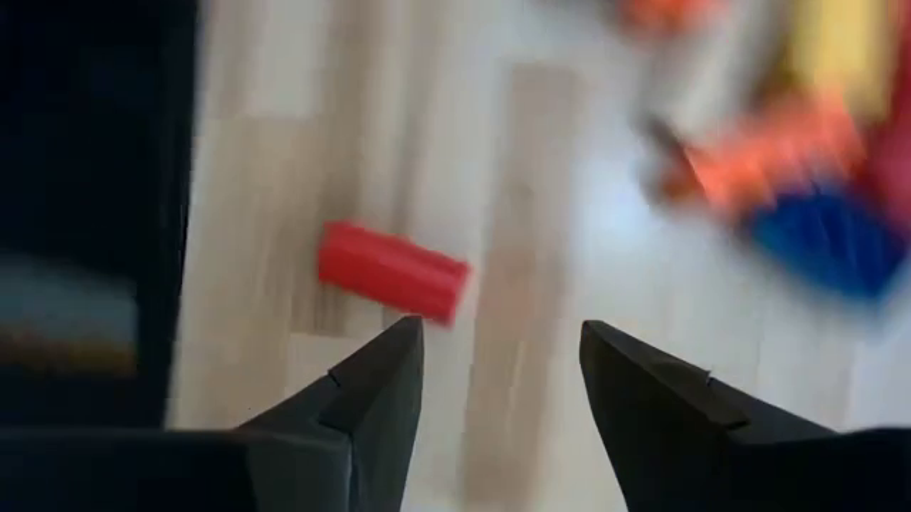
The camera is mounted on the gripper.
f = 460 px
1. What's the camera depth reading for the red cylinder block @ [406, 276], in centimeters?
Approx. 19.7 centimetres
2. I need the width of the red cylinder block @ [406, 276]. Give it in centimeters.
Approx. 3.0 centimetres
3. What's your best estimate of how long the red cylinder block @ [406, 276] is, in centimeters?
Approx. 6.4 centimetres
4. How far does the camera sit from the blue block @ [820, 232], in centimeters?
Approx. 19.0 centimetres
